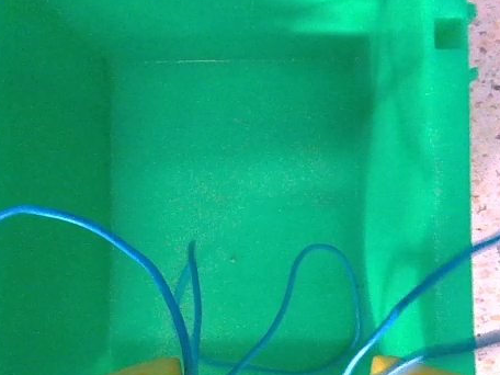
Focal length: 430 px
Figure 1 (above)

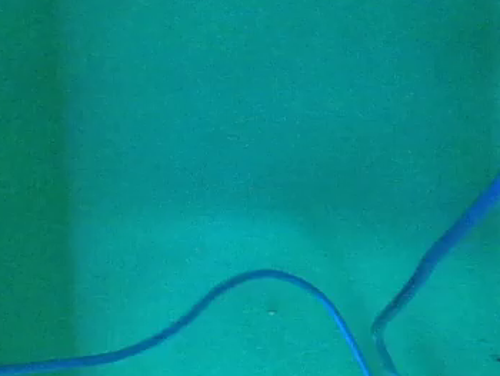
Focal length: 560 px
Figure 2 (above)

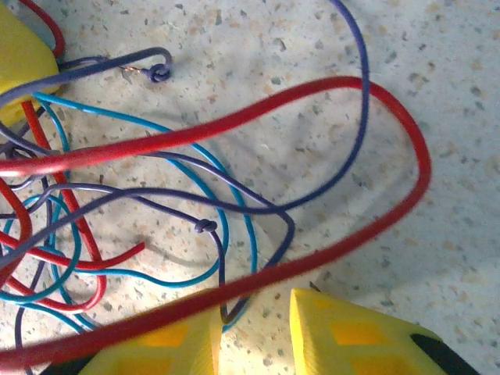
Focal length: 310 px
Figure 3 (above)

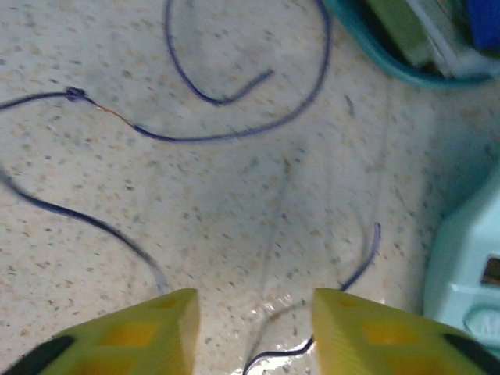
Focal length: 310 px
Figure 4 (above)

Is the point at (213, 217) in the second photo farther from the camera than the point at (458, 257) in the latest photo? yes
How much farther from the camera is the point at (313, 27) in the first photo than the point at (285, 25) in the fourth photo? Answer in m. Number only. 0.035
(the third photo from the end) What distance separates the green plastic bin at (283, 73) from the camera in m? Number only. 0.127
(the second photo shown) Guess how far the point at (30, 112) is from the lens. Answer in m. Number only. 0.120
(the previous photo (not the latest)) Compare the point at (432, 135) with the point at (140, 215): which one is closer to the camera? point at (432, 135)
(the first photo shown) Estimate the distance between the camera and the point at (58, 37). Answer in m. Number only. 0.137
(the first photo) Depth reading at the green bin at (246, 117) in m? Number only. 0.172
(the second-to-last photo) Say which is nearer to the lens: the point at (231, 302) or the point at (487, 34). point at (487, 34)
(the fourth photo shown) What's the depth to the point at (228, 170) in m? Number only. 0.120
